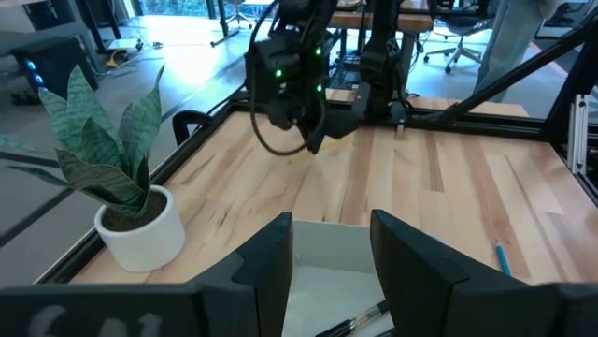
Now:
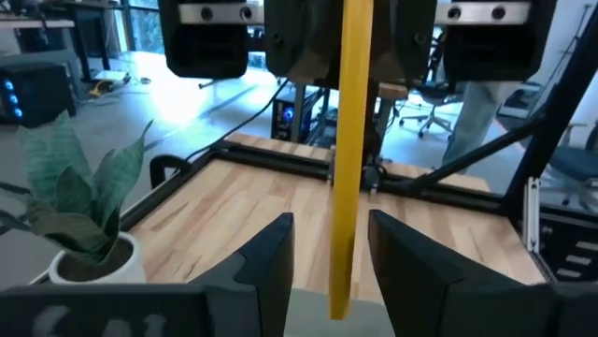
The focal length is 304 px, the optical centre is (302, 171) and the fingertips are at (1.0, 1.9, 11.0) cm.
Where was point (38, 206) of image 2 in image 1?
[68, 158]
